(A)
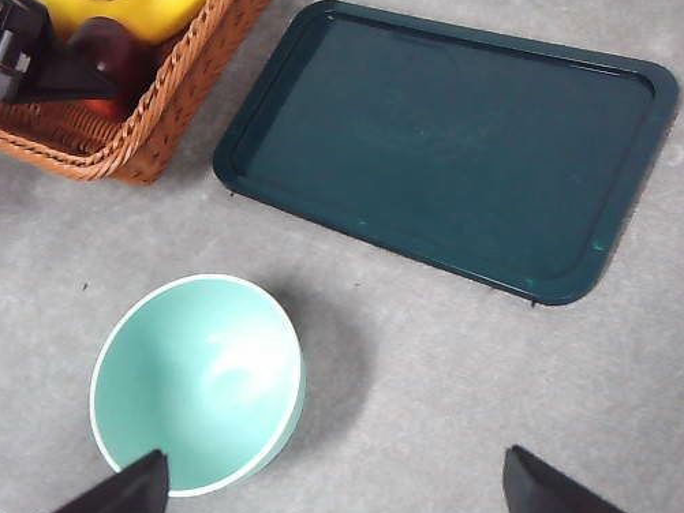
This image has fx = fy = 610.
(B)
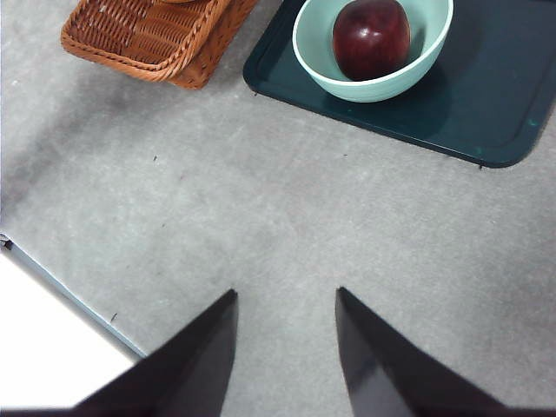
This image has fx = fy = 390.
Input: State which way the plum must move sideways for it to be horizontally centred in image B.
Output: left
